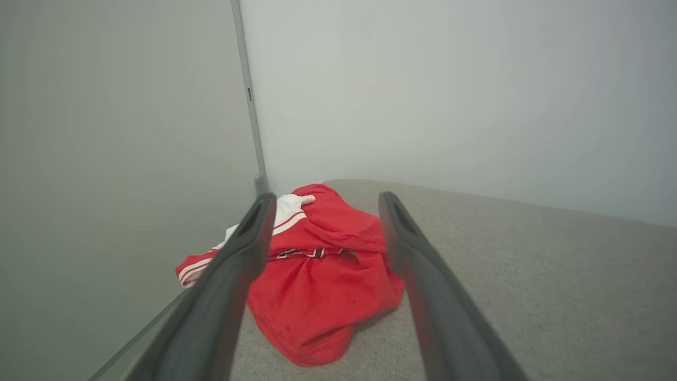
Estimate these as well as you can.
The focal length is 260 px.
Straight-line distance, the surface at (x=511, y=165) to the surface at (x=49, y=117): 34.6 in.
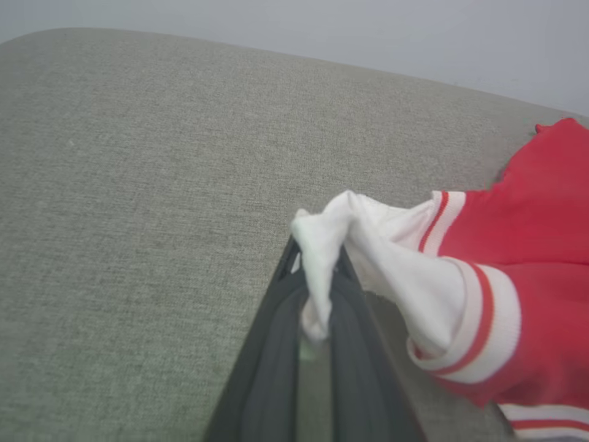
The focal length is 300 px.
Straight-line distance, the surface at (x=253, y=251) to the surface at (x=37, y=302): 3.9 in.
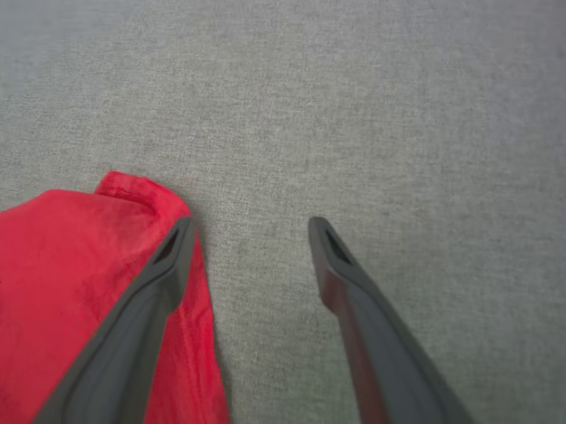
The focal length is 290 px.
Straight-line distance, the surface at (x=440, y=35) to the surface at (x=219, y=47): 6.2 in.
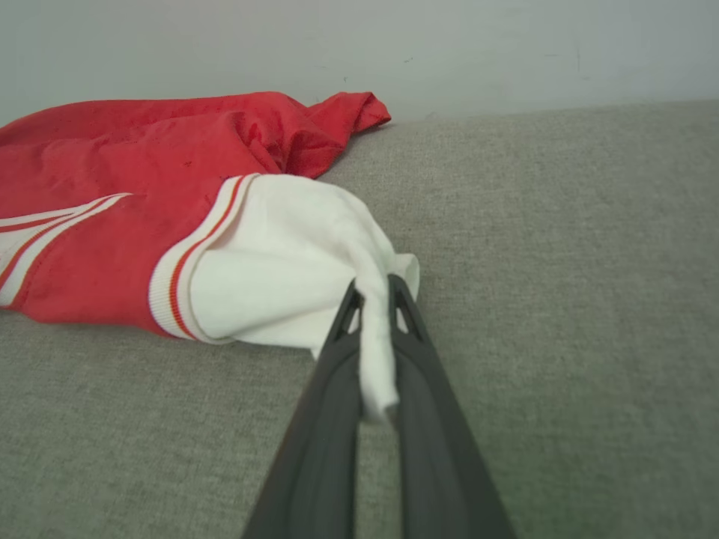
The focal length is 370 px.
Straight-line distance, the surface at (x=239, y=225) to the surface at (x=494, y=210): 4.7 in.
